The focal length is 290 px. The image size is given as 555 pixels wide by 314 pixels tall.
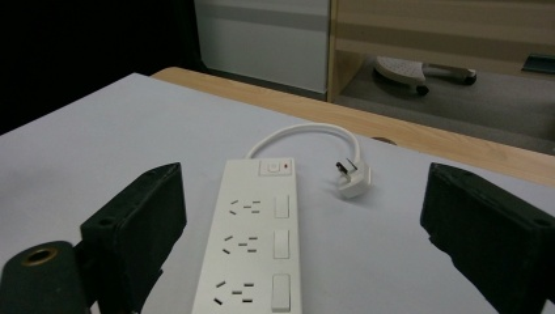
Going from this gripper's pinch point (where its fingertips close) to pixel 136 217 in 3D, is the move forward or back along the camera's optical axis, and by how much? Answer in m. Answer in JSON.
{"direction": "back", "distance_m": 0.046}

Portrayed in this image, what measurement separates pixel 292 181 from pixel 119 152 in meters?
0.27

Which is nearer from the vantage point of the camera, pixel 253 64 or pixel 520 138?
pixel 520 138

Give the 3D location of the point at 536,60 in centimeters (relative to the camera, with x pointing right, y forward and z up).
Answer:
(98.7, 107.8, 36.6)

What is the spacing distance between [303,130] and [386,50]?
113.3 centimetres

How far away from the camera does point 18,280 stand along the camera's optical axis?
51 millimetres

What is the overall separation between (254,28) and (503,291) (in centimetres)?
170.6

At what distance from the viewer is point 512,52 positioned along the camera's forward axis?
1106 millimetres

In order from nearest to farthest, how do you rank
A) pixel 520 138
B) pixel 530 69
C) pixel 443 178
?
pixel 443 178
pixel 530 69
pixel 520 138

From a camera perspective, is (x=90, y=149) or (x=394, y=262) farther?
(x=90, y=149)

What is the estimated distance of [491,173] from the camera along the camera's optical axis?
0.34 meters

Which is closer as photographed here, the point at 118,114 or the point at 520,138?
the point at 118,114

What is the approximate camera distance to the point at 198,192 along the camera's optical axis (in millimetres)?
345

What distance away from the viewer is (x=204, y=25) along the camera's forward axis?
5.721 ft

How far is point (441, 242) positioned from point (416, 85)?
184.1cm

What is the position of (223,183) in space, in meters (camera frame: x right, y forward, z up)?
(-0.060, 0.321, -0.031)

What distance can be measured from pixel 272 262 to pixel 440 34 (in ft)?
4.36

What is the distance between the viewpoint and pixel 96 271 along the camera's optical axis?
2.39 inches

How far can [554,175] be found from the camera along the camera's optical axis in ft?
1.15

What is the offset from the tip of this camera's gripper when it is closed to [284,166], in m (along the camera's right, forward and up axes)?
(0.000, 0.220, -0.005)

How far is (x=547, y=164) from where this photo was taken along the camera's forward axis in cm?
36.8

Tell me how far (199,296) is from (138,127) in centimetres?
33.5

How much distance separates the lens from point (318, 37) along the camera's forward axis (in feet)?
4.72

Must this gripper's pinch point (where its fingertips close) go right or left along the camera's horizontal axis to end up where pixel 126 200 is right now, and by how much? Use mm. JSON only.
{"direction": "left", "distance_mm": 46}

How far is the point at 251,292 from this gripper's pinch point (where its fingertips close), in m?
0.15

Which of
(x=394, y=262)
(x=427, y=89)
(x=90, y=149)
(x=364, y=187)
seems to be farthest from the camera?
(x=427, y=89)

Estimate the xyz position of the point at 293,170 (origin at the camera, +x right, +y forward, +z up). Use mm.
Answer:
(19, 329, -16)
